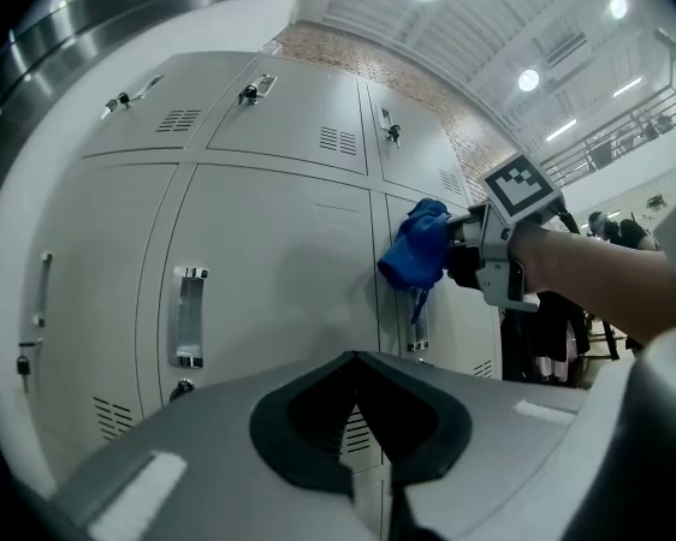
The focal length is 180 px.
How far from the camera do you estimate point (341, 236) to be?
0.244m

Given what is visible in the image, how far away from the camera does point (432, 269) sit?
0.195 metres

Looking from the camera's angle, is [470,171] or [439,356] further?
[470,171]

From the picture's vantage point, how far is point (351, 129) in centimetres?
31.2

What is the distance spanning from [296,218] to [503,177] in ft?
0.795

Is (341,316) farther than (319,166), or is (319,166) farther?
(319,166)

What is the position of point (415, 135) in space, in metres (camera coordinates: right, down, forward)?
(0.200, -0.363, 0.388)

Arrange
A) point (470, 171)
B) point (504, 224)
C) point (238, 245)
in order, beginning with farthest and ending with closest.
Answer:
point (470, 171), point (238, 245), point (504, 224)

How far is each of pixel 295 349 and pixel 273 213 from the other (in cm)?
16.7

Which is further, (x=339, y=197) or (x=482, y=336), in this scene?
(x=482, y=336)

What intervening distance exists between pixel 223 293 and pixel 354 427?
22.1cm

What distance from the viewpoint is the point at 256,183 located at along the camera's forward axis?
0.226 m

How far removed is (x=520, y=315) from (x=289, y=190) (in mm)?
1090

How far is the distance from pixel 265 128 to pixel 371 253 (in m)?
0.276

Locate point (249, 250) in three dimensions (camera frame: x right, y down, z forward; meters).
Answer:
(-0.104, -0.023, 0.204)

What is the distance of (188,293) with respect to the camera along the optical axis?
0.172m

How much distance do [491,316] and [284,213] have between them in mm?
442

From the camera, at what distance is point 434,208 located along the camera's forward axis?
0.232 metres

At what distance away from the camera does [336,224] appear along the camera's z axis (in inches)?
9.71

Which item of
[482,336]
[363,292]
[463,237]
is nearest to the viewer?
[463,237]

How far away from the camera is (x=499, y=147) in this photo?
2.350 m

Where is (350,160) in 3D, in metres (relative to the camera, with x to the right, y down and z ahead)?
(0.019, -0.193, 0.287)

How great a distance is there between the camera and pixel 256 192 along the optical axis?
0.223m
